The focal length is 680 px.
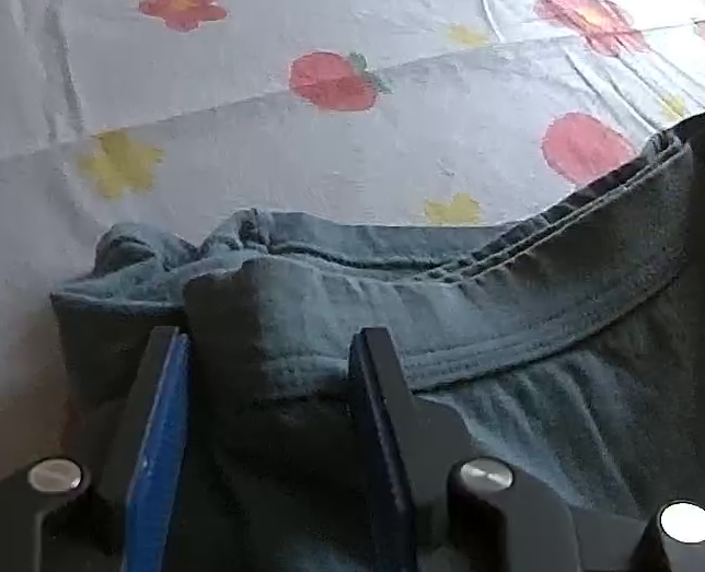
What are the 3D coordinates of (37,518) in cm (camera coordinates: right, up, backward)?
(-3.5, -2.9, -6.9)

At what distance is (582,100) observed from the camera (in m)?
0.262

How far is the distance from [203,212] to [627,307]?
0.390 ft

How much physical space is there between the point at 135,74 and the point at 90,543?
0.575 ft

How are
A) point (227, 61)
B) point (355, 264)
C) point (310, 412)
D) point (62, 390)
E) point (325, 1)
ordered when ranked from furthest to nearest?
point (325, 1) → point (227, 61) → point (355, 264) → point (62, 390) → point (310, 412)

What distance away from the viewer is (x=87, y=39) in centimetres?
21.4

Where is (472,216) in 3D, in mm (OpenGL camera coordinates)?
(37, 21, -206)

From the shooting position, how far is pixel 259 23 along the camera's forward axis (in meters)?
0.241

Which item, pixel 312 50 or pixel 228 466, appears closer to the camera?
pixel 228 466

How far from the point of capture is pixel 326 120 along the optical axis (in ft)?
0.707

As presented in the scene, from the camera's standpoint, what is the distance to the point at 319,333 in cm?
12.8

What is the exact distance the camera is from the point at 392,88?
0.235 m

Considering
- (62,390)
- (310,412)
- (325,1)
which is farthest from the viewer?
(325,1)

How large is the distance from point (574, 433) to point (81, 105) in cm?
17.1

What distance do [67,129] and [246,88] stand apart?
6.3 cm

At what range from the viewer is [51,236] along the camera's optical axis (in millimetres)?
164

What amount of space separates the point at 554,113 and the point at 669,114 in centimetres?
6.8

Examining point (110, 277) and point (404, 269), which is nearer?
point (110, 277)

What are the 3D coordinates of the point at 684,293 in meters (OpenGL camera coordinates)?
(0.096, -0.005, -0.179)

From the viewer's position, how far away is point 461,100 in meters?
0.241

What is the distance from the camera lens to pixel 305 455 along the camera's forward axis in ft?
0.399

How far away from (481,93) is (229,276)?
154 millimetres
